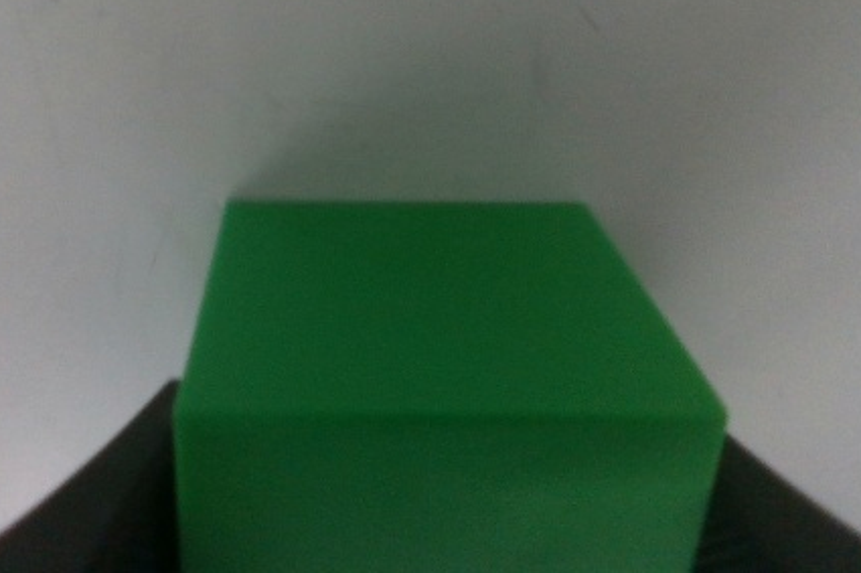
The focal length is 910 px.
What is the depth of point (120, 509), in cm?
8.5
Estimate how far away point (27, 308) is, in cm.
12.8
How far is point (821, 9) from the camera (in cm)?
11.5
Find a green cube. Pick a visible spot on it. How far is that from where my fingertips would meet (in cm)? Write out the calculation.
Where the fingertips would meet: at (409, 460), depth ≈ 11.9 cm
Green cube: at (450, 414), depth ≈ 8.5 cm
Ahead = object depth - fingertip depth = 8.5 - 11.9 = -3.4 cm
Right of the fingertips ≈ 0.2 cm
Down from the fingertips ≈ -1.3 cm
Straight-line distance = √(ahead² + right² + down²) = √((-3.4)² + 0.2² + (-1.3)²) = 3.6 cm
